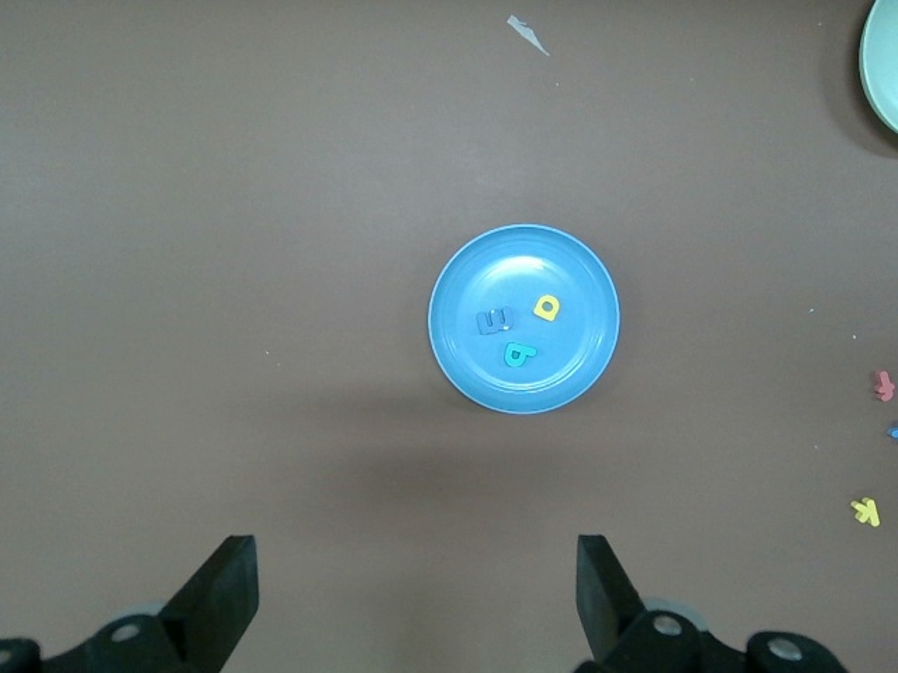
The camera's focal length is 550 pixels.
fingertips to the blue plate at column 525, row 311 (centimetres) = 43.6
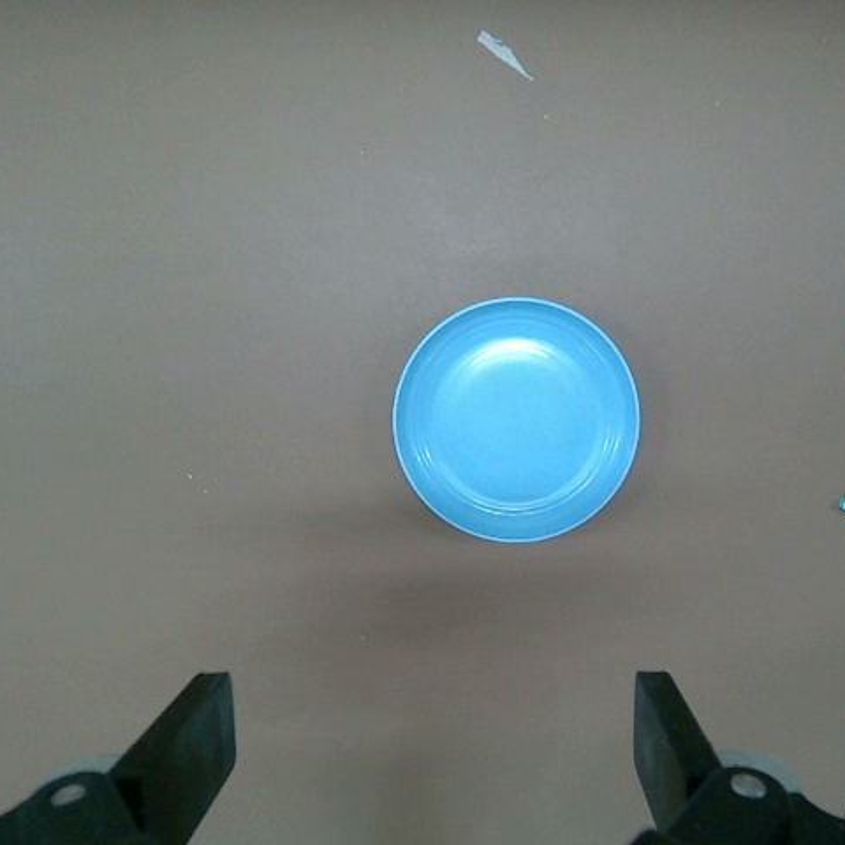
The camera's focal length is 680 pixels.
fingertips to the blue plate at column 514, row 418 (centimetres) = 40.9
